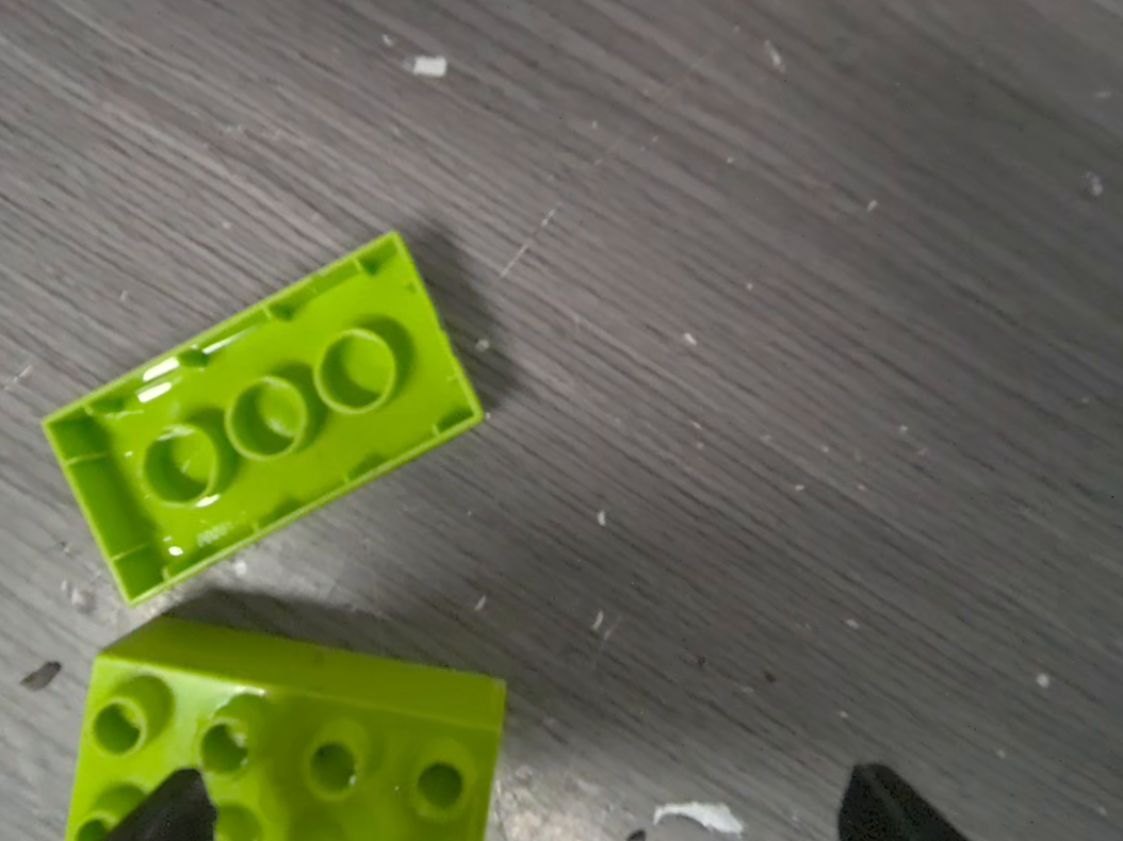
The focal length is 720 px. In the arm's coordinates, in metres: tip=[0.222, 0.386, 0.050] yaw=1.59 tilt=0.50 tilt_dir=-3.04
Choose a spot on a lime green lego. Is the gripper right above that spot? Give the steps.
Lime green lego: pixel (313, 391)
Going straight down, the gripper lands at: (537, 700)
Error right in the picture ≈ -0.038 m
Error up in the picture ≈ 0.052 m
Picture right, in the arm's axes = (cos(yaw), sin(yaw)) = (cos(1.59), sin(1.59)) = (-0.019, 1.000)
Picture up, in the arm's axes = (-sin(yaw), cos(yaw)) = (-1.000, -0.019)
Move = error right × picture right + error up × picture up = -0.038 × (-0.019, 1.000) + 0.052 × (-1.000, -0.019) = (-0.051, -0.039) m
New position = tip + move = (0.222, 0.386) + (-0.051, -0.039) = (0.171, 0.347) m
Length of the move = √((-0.051)² + (-0.039)²) = 0.064 m
Lined up (within 0.02 m)? 0.064 ≥ 0.02, so no
